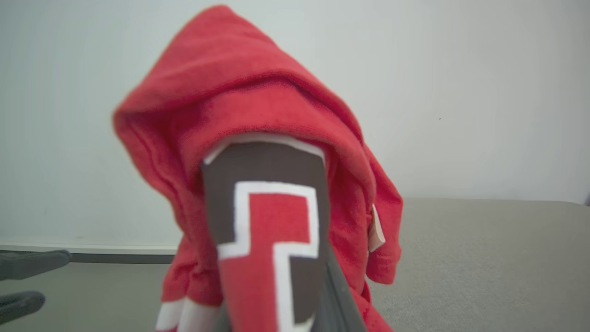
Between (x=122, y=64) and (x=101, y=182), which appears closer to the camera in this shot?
(x=122, y=64)

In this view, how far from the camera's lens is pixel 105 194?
64.0 cm

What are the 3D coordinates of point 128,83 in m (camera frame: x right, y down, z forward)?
(-0.410, -0.249, 0.536)

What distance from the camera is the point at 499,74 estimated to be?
24.43 inches

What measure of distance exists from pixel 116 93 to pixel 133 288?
1.844 feet

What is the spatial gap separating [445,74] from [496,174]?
1.401 feet

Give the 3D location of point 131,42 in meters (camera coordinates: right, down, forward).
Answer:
(-0.383, -0.333, 0.503)

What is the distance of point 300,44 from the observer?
21.45 inches

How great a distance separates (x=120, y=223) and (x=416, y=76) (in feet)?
3.217

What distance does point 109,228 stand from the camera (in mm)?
683

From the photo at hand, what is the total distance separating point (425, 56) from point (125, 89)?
784mm

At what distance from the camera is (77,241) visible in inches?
27.06

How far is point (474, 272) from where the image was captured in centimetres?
31.7

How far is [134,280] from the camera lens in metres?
0.685

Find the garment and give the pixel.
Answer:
(258, 115)

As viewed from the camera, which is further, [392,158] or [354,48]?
[392,158]

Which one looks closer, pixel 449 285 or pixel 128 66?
pixel 449 285

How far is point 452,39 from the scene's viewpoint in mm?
573
